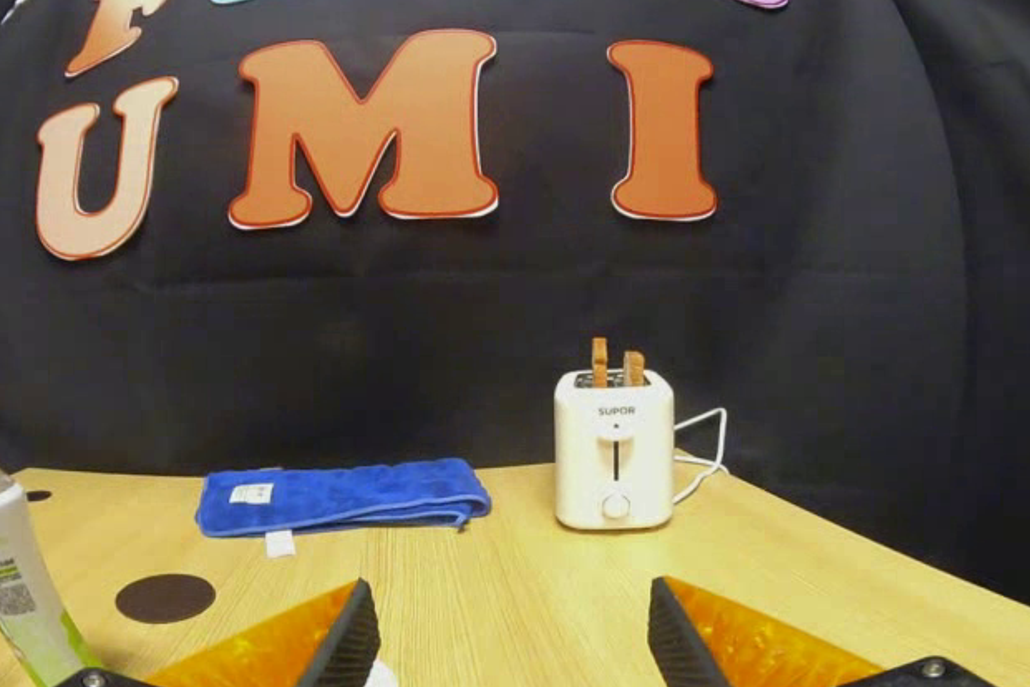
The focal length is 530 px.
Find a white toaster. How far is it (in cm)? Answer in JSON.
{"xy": [612, 420], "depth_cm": 49.9}
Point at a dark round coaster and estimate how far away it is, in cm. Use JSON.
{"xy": [163, 598], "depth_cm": 33.3}
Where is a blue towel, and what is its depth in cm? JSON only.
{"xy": [385, 495], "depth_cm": 56.9}
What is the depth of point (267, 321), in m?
0.658
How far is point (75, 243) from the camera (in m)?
0.572
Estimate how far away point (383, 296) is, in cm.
68.2
